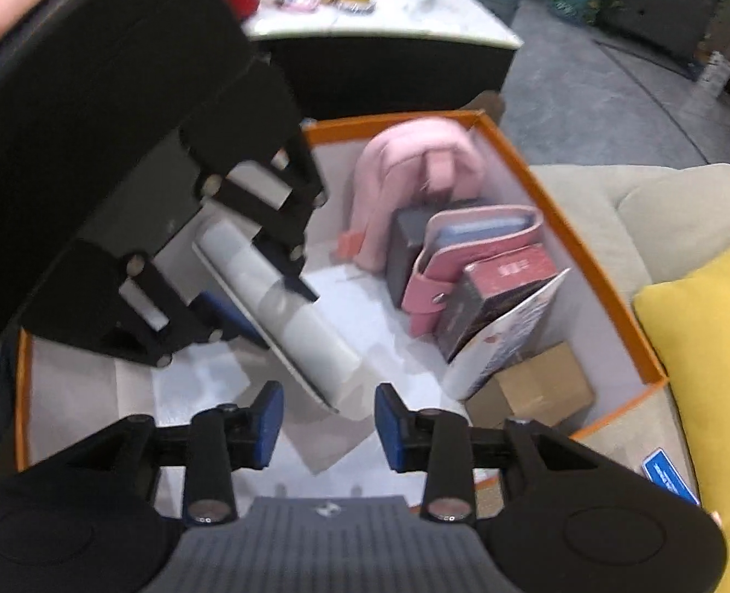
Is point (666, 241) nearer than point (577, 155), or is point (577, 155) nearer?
point (666, 241)

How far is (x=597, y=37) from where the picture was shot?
2186 mm

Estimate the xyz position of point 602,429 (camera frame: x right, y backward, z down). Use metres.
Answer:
(0.181, -0.262, 0.100)

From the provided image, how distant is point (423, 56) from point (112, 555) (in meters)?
0.775

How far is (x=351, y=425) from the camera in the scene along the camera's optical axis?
0.782 ft

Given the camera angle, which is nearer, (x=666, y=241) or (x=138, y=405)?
(x=138, y=405)

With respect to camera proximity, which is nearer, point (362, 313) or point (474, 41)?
point (362, 313)

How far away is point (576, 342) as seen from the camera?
23.0cm

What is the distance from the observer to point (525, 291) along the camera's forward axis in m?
0.215

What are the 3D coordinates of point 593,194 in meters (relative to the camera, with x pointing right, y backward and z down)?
(0.273, -0.426, -0.120)

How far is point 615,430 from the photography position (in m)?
0.263

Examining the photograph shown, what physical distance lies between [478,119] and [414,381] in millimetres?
184

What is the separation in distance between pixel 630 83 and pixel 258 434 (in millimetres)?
2660

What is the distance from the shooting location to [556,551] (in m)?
0.045

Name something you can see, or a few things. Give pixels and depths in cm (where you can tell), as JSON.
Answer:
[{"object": "cluttered table", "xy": [365, 20], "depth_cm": 57.7}, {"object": "grey book", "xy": [310, 342]}]

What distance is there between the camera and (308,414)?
9.40 inches

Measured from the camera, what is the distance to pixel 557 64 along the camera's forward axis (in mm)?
1663

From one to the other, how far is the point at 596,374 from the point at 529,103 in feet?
4.831
